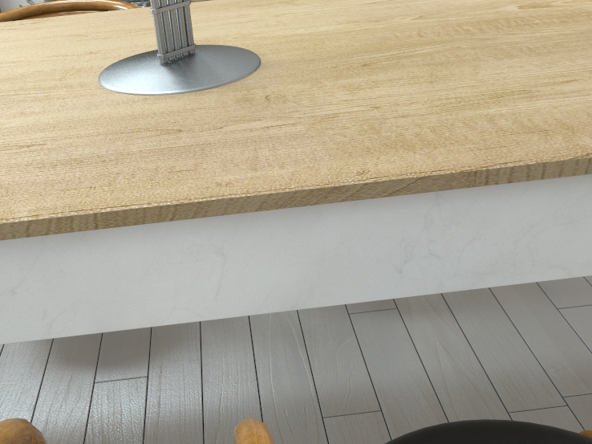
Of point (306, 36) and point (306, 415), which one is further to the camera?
point (306, 415)

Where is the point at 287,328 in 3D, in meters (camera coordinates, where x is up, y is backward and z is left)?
(-0.28, -1.84, 0.02)

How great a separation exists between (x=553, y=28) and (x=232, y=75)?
55cm

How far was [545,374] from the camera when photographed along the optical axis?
5.41 feet

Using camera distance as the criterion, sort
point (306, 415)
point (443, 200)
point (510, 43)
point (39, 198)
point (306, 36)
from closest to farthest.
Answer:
point (39, 198), point (443, 200), point (510, 43), point (306, 36), point (306, 415)

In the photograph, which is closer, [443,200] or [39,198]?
[39,198]

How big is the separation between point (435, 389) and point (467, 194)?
0.90 metres

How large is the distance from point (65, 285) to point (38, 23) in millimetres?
934

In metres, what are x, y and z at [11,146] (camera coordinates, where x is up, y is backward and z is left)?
(0.10, -0.90, 0.37)

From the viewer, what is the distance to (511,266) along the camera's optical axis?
2.90 feet

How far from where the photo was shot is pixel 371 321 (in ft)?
6.08

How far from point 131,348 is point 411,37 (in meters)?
1.05

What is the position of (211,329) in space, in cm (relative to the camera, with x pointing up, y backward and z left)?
(-28, -185, 22)

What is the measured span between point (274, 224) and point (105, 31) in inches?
31.9

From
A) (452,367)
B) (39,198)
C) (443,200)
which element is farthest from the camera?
(452,367)

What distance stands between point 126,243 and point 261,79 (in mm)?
394

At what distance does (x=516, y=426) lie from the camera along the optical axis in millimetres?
856

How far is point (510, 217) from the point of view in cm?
85

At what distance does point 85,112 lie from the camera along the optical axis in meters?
1.00

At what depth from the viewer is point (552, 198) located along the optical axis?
85 centimetres

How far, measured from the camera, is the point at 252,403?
1.60 metres

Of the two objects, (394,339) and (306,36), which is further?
(394,339)

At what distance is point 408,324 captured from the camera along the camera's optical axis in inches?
72.1
